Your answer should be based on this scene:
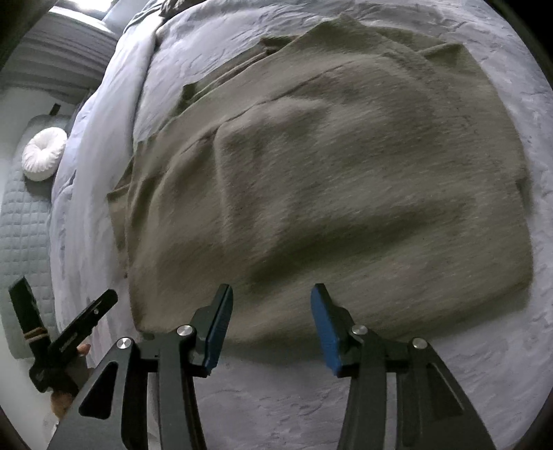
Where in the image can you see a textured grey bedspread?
(466, 373)

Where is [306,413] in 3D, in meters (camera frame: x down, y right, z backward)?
(0.145, 0.029, -0.129)

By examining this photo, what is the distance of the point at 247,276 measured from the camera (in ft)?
0.53

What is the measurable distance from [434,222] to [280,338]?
0.13 meters

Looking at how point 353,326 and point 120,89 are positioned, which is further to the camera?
point 120,89

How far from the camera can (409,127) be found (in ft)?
0.37

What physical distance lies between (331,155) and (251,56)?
0.17 m

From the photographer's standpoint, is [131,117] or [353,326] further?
[131,117]

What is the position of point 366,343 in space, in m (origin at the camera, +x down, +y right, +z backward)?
(0.041, 0.037, -0.069)

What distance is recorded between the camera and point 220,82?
0.638 feet

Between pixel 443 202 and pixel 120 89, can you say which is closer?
pixel 443 202

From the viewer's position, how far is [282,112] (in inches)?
6.25

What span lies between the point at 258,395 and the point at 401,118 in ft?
0.82

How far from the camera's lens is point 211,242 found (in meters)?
0.18

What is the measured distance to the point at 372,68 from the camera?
0.408 feet

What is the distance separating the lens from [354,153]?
0.13 m

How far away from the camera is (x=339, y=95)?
138mm

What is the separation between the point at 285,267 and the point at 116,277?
0.28 metres
